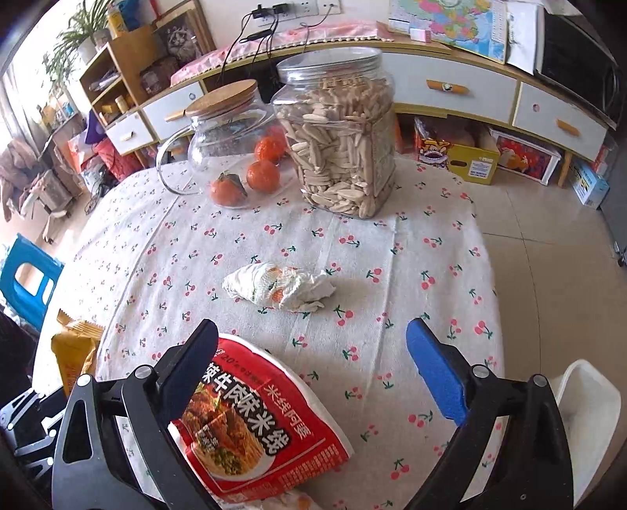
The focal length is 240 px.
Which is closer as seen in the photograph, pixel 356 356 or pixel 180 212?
pixel 356 356

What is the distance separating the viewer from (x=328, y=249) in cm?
21.8

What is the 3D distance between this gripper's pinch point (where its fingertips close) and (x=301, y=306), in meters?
0.054

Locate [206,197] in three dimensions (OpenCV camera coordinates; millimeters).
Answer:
(-145, -78, 297)

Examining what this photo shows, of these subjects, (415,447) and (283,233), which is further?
(283,233)

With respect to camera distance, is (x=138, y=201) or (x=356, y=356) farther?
(x=138, y=201)

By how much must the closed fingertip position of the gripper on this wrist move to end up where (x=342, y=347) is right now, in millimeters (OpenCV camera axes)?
(20, 31, 40)

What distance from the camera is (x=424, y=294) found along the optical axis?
0.586 feet

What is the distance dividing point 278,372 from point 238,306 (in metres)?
0.085

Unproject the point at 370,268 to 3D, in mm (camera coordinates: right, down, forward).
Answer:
(47, 10, 200)

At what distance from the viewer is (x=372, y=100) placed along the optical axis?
0.491ft

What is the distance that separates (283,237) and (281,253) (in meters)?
0.018

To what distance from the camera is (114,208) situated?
1.191 feet

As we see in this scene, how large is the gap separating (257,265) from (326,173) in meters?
0.101

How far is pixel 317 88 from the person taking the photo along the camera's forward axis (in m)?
0.146

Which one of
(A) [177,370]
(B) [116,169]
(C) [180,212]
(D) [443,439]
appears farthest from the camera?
(B) [116,169]

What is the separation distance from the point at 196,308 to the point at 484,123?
0.967 metres

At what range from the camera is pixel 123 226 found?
1.026 ft

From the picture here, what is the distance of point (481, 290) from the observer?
17.4 centimetres

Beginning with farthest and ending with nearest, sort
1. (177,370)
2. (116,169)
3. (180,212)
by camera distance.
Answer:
1. (116,169)
2. (180,212)
3. (177,370)

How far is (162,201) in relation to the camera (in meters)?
0.314

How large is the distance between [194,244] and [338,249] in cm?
16.5

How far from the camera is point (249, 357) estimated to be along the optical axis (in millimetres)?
145

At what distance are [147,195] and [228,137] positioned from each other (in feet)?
0.807

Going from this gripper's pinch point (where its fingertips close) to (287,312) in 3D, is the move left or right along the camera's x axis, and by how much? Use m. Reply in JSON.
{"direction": "left", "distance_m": 0.022}

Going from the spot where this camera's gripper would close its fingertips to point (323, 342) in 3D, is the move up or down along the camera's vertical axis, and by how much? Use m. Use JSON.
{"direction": "down", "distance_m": 0.028}

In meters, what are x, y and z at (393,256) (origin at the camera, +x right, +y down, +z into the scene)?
(0.069, 0.001, 0.201)
